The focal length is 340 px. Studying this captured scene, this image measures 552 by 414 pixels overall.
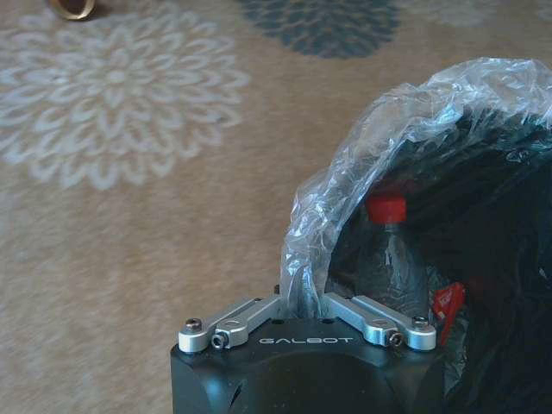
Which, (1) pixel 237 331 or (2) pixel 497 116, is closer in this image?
(1) pixel 237 331

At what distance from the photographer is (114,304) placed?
1.409 feet

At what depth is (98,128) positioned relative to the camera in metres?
0.535

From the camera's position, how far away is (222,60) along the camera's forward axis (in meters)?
0.636

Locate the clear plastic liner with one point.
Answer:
(405, 129)

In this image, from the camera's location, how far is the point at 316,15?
733 mm

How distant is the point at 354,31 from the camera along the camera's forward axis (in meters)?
0.730

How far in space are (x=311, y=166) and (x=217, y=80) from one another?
238 millimetres

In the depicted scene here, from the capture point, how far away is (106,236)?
464 mm

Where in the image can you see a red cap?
(386, 209)

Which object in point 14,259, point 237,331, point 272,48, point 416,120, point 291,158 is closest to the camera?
point 237,331

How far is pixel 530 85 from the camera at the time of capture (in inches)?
7.05

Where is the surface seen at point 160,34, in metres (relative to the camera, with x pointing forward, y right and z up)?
(0.642, -0.222, 0.336)

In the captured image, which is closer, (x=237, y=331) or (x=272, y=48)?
(x=237, y=331)

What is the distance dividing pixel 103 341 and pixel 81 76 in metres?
0.440

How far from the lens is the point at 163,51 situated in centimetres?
62.5

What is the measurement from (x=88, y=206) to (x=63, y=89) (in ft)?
0.747

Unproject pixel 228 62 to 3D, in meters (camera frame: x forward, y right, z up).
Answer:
(0.636, -0.093, 0.280)

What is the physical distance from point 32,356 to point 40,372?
0.022m
